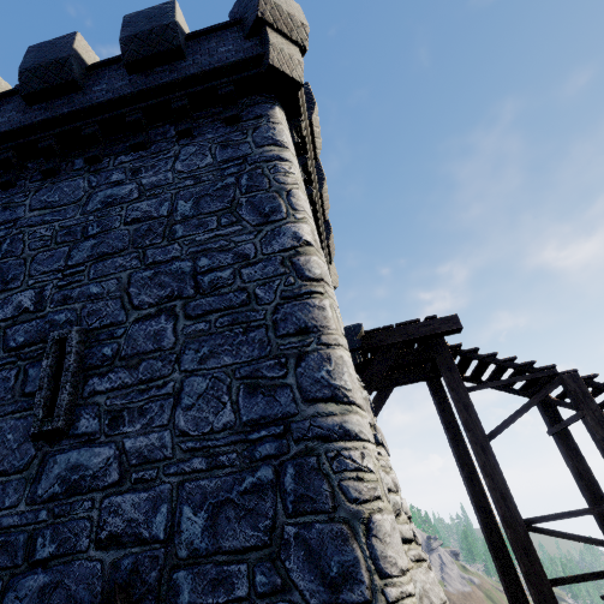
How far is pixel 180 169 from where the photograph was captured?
7.25 metres

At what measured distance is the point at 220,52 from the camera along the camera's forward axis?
837 cm

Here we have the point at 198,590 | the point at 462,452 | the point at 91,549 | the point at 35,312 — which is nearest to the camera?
the point at 198,590

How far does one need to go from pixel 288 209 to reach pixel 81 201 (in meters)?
4.22

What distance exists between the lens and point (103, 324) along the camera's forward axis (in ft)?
18.4

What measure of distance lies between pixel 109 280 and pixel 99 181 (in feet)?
8.74

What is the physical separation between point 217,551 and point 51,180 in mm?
7792

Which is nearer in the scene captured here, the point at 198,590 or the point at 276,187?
the point at 198,590

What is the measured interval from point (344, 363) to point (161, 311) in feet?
9.11

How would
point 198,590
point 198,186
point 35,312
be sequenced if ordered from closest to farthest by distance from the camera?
point 198,590 < point 35,312 < point 198,186

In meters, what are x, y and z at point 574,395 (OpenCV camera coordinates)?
(5.66, 1.96, 8.35)

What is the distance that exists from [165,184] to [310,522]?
611cm

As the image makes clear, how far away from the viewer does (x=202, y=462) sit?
4.35 m

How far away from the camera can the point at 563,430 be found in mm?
9408

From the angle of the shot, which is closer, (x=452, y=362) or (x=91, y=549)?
(x=91, y=549)

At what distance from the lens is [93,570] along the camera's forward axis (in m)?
3.91

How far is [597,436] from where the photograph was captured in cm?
792

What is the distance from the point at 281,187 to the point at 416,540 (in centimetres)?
539

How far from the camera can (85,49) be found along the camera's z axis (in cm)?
924

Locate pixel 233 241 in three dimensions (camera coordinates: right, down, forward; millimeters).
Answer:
(-1102, -951, 6073)

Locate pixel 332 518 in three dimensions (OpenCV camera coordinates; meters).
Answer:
(0.30, 2.20, 3.89)

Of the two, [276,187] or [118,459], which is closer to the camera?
[118,459]

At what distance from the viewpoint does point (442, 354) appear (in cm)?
918
